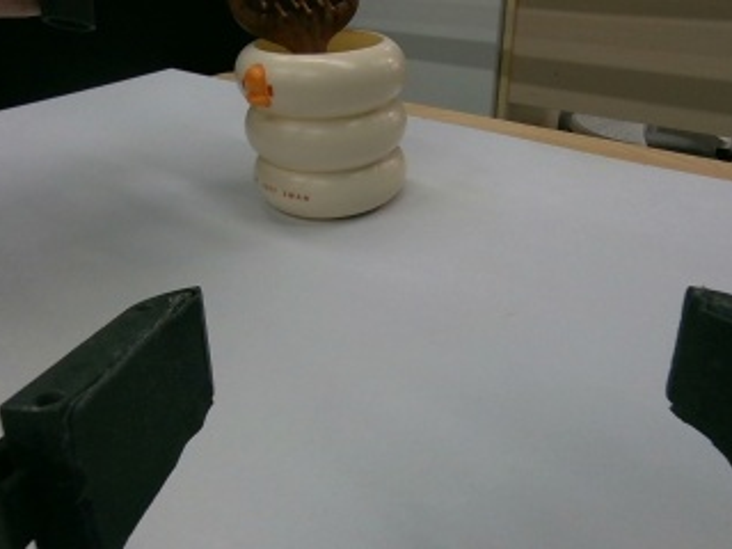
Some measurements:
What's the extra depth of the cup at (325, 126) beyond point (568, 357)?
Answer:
0.074 m
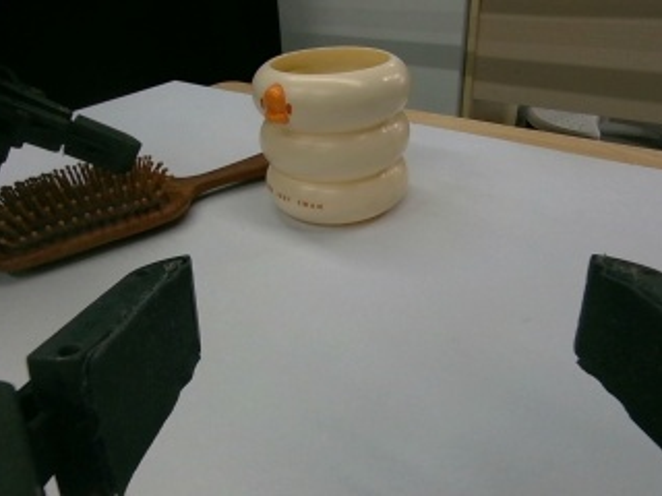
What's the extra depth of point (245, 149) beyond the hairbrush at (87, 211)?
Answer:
0.138 m
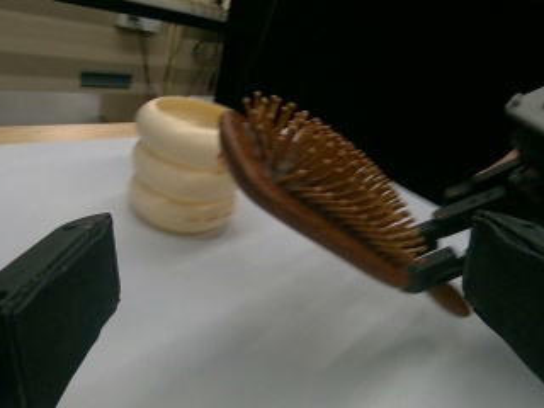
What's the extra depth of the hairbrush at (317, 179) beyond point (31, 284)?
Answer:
0.121 m
